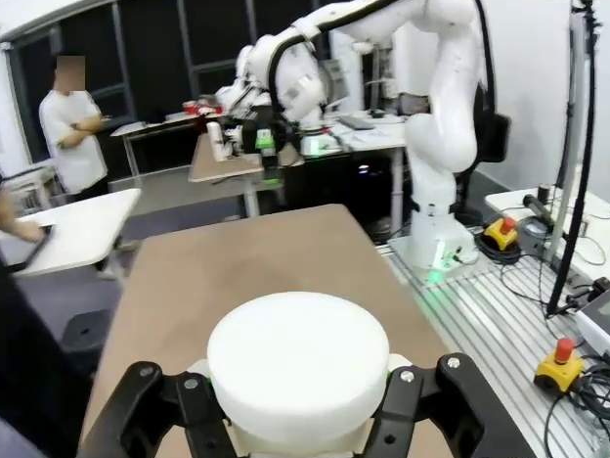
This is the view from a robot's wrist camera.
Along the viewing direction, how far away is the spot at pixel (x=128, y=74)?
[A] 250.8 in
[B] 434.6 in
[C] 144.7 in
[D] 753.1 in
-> [C]
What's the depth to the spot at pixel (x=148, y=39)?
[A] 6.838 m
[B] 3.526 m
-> [B]
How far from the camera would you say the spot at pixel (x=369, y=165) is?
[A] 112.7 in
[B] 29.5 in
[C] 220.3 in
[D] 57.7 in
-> [A]
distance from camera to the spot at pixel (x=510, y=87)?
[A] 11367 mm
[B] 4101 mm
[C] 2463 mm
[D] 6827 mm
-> [C]
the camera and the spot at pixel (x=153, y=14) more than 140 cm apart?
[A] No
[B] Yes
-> [B]
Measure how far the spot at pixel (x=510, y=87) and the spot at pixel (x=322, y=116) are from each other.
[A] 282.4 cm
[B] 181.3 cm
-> [B]
